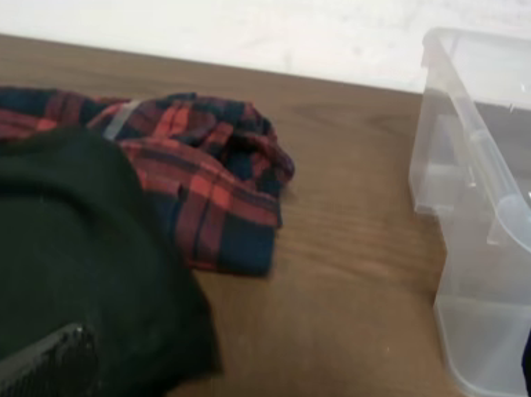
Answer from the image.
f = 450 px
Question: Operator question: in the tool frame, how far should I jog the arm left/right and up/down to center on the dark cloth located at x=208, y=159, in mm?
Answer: left by 65 / down by 48

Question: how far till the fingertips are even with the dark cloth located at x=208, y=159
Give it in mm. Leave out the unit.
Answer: 218

